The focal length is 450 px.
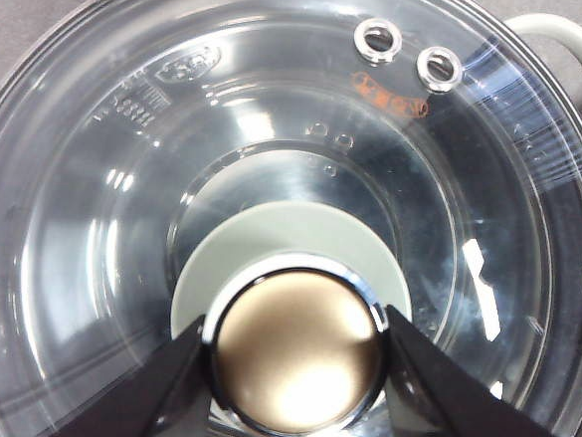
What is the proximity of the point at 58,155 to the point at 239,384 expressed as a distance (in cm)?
12.5

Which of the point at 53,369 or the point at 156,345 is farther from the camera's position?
the point at 156,345

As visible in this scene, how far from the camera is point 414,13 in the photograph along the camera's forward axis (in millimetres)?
168

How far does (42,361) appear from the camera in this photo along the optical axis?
0.589ft

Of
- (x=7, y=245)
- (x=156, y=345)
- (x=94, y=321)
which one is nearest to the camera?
(x=7, y=245)

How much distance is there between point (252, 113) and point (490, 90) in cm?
11.3

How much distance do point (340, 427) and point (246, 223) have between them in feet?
0.177

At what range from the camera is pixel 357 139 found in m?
0.244

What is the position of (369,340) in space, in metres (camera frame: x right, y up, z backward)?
(0.016, -0.025, -0.094)

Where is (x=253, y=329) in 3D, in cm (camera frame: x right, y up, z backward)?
(-0.8, -2.3, -9.4)

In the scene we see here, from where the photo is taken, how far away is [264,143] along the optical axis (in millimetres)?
252

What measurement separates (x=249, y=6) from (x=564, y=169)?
0.439 ft

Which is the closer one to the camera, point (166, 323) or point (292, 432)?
point (292, 432)

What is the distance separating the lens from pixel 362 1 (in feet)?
0.546

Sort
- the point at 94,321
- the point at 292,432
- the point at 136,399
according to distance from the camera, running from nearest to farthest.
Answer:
the point at 136,399 → the point at 292,432 → the point at 94,321

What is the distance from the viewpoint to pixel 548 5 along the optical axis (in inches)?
11.84

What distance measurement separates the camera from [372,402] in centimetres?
9.5

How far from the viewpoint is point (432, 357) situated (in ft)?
0.272

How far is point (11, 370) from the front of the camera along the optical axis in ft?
0.560

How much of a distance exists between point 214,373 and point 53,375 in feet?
0.394

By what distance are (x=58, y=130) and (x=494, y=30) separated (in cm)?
16.4

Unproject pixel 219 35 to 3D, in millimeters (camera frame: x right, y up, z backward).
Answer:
(-27, 70, -174)
